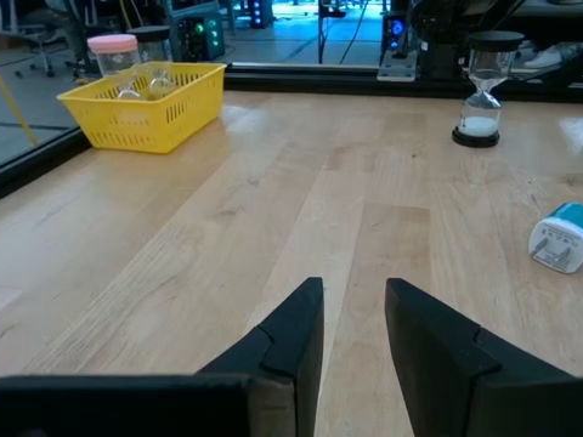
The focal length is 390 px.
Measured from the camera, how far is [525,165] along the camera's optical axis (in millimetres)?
336

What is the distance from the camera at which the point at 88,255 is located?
0.268m

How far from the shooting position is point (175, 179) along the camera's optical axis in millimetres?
354

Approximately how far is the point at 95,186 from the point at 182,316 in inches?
7.60

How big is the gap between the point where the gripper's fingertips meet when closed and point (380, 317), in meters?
0.106

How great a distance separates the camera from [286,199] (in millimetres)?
314

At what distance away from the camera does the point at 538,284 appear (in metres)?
0.215

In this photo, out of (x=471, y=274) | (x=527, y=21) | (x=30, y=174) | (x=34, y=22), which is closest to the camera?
(x=471, y=274)

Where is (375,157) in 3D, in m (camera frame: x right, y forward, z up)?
(0.080, 0.369, 0.058)

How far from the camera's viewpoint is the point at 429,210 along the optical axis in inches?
11.29

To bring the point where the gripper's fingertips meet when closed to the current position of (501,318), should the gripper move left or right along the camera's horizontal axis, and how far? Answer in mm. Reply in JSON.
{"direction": "right", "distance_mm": 92}

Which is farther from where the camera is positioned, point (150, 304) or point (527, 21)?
point (527, 21)

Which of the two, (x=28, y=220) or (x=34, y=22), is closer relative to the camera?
(x=28, y=220)

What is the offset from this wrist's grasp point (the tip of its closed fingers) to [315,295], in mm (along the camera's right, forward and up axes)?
(-12, -17, 2)

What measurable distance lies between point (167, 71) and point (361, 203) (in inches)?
12.09

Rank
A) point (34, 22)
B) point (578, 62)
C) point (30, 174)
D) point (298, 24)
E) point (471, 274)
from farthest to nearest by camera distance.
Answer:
point (298, 24) → point (34, 22) → point (578, 62) → point (30, 174) → point (471, 274)

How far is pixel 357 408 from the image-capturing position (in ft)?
0.537

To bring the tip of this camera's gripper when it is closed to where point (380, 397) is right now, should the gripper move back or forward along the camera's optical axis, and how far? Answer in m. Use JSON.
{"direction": "forward", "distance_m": 0.059}

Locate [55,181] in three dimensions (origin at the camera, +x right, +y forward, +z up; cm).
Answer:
(-21.2, 36.6, 3.3)

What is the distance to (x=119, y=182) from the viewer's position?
35.6 centimetres

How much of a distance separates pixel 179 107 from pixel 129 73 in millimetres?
75

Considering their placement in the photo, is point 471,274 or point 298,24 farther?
point 298,24

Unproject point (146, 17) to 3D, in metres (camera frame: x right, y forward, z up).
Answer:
(-1.437, 4.007, 2.001)

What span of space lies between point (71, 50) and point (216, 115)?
4.491 m

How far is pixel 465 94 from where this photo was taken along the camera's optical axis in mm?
496

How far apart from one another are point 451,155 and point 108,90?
35.7 cm

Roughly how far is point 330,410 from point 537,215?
21.2 cm
